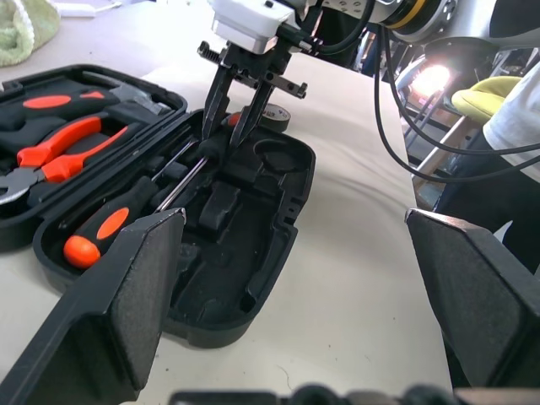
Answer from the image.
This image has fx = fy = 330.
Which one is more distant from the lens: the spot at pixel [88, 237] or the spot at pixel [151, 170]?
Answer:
spot at pixel [151, 170]
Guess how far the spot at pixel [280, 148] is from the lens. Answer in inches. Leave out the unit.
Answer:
13.9
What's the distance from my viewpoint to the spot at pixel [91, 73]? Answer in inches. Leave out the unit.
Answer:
14.0
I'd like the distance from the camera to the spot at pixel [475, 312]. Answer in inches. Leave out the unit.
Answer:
2.8
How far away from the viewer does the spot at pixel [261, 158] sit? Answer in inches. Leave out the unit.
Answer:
12.8
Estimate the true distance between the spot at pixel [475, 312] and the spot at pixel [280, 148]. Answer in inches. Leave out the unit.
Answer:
11.7
